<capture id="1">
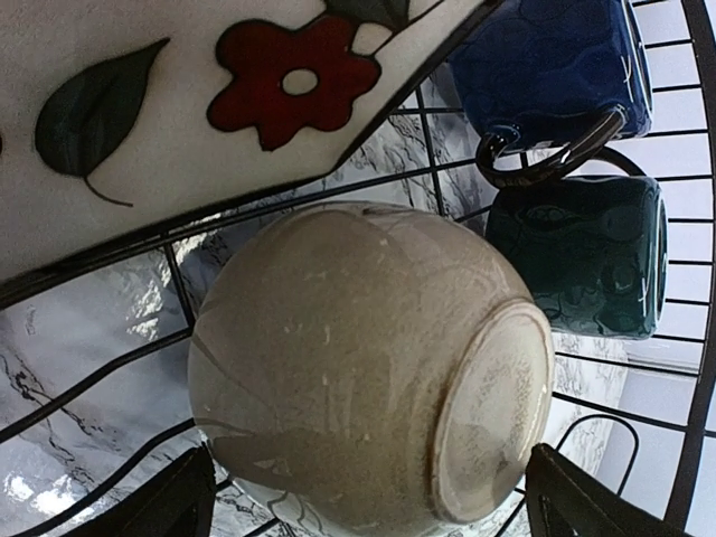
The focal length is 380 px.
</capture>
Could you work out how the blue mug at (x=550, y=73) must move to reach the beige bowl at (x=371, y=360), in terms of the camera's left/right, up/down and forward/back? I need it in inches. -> left by 3.0 inches, down by 4.0 inches, back by 2.3 inches
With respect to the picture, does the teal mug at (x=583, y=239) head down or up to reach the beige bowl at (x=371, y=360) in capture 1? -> down
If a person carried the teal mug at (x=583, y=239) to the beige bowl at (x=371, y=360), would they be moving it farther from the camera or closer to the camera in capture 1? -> closer
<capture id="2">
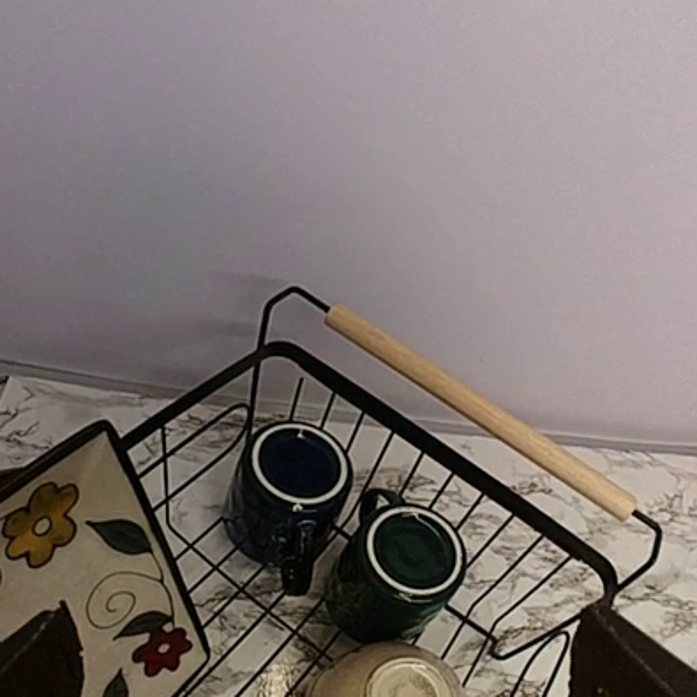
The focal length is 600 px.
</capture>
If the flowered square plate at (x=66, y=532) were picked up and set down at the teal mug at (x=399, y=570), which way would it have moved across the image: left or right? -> right
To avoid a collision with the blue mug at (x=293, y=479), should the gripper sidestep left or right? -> right
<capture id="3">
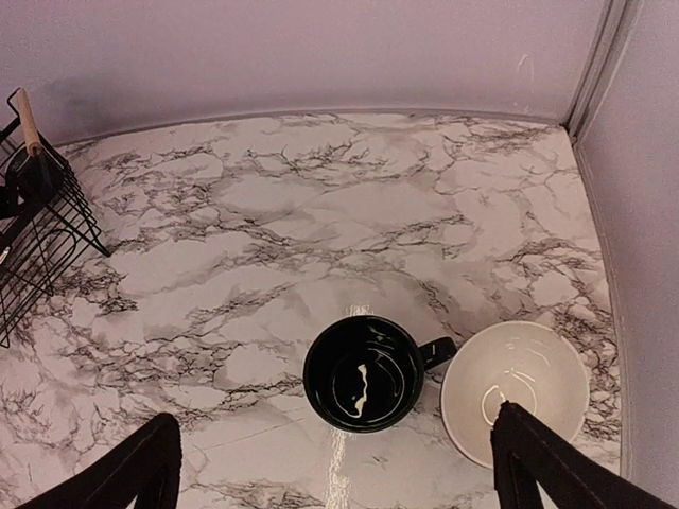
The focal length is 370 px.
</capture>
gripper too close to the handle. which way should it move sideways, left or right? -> left
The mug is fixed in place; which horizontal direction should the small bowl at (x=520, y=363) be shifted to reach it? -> left
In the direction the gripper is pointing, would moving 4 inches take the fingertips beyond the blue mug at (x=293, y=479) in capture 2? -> no
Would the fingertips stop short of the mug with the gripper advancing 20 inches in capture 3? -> no
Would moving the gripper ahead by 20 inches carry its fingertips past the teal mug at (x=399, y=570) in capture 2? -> yes
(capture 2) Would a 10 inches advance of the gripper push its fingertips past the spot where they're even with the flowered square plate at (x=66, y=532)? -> yes
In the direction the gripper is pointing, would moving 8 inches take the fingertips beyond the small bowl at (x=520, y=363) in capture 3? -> yes
